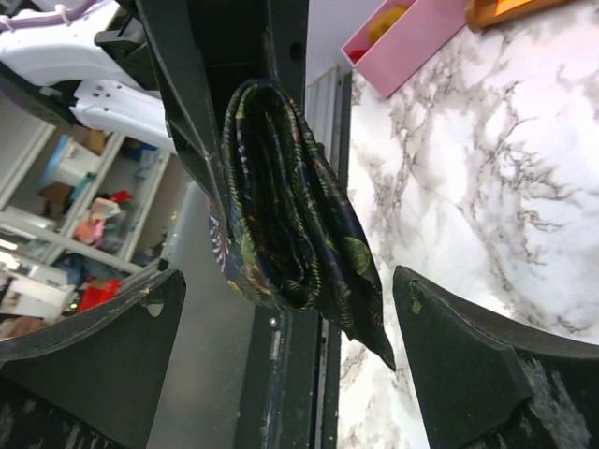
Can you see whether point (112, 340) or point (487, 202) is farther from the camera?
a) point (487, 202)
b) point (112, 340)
a
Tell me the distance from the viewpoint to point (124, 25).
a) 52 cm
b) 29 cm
b
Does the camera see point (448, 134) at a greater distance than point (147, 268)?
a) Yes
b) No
b
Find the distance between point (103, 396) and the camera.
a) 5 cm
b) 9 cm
b
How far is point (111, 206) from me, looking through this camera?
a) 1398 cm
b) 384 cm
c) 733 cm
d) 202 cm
d
